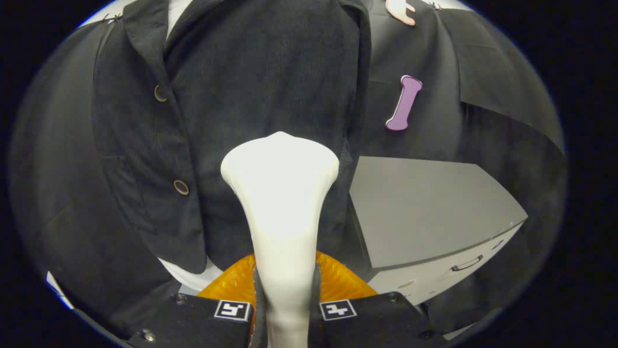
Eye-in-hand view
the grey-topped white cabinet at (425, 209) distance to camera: 0.26 metres.
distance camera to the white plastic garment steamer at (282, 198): 0.12 metres.
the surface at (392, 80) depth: 0.64 metres.
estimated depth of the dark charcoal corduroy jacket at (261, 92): 0.16 metres.
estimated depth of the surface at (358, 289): 0.08 metres.
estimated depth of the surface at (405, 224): 0.24 metres.
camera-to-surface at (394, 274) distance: 0.19 metres.
